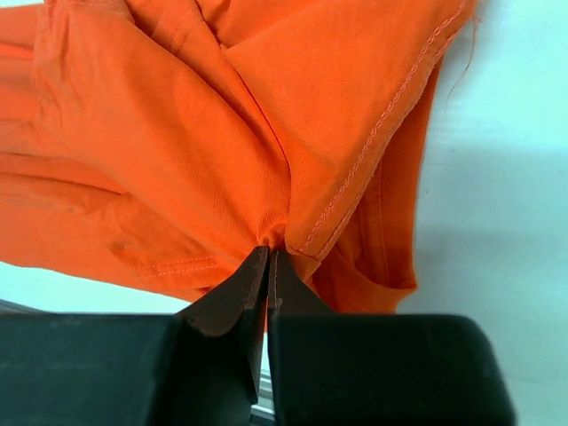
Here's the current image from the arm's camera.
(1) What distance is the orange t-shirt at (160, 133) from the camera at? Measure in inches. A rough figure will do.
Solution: 7
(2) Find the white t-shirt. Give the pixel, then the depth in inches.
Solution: Not in this picture.
